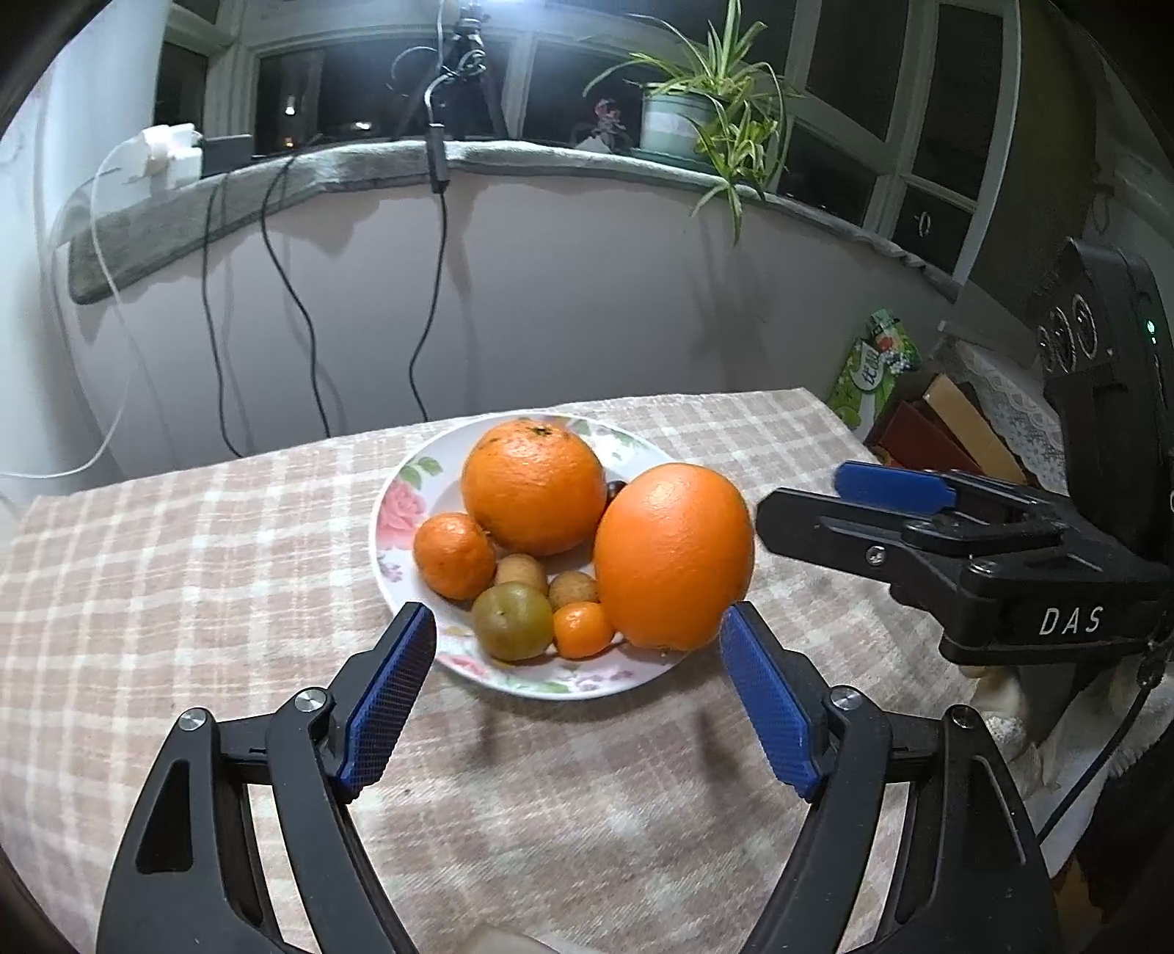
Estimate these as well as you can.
Question: Would a student be correct in claiming the camera is closer to the green packet seen at column 882, row 356 than to the potted plant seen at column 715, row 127?
Answer: No

Question: Filling the blank in 'the big orange seen at column 674, row 541 is to the ___ of the green packet seen at column 882, row 356', which word makes it true, right or left?
Answer: Left

Question: If a radar at the camera scanned the scene, which of the potted plant or the big orange seen at column 674, row 541 would give the shorter echo delay?
Answer: The big orange

Question: If a visual-servo error is the big orange seen at column 674, row 541's pixel position minus the green packet seen at column 882, row 356's, does the x part of that error point right or left?
Answer: Left

